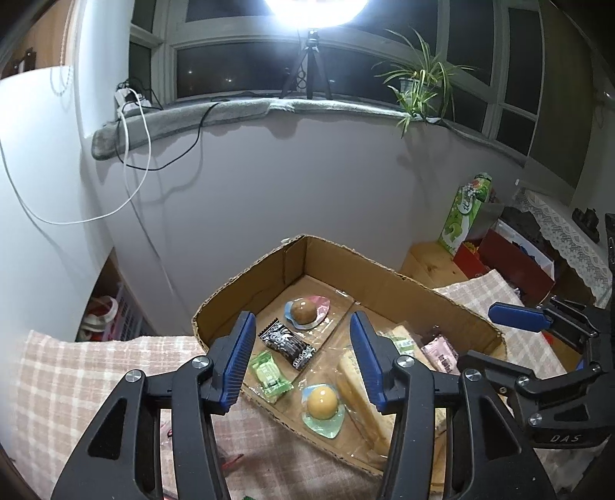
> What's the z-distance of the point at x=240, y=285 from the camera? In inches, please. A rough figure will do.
I'd say 8in.
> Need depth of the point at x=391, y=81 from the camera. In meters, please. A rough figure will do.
Close to 0.50m.
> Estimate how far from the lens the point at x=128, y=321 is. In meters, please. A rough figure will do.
Somewhere near 0.57m.
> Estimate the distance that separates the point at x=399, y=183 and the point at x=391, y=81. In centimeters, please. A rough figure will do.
They're about 31cm apart.
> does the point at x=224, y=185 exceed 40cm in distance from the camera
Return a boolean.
true
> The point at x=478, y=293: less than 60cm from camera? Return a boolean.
true
